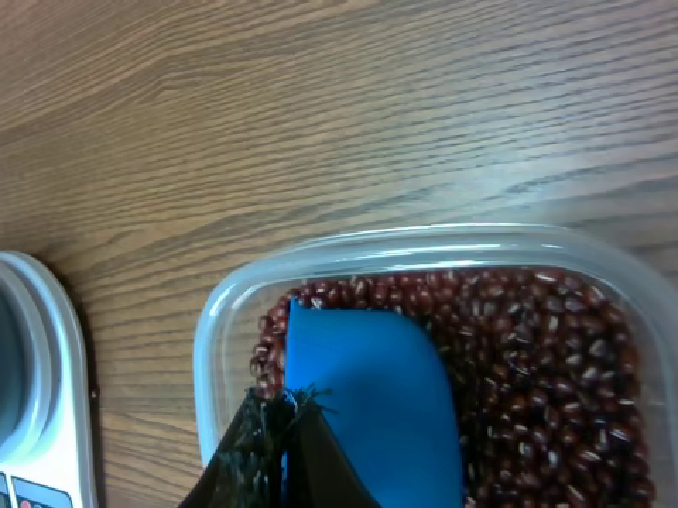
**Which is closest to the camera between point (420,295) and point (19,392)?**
Point (420,295).

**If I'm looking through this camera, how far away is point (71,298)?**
30.4 cm.

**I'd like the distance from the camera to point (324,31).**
22.5 cm.

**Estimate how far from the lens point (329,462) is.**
6.6 cm.

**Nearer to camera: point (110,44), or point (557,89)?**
Point (557,89).

